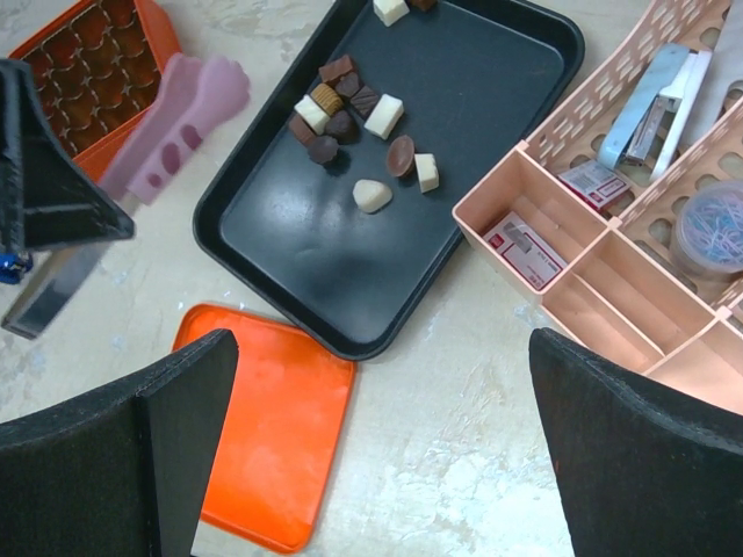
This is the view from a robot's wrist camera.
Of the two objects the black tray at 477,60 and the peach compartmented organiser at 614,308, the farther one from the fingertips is the black tray.
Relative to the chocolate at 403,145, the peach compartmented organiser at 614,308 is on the right in the image.
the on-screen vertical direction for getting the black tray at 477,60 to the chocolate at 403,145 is down
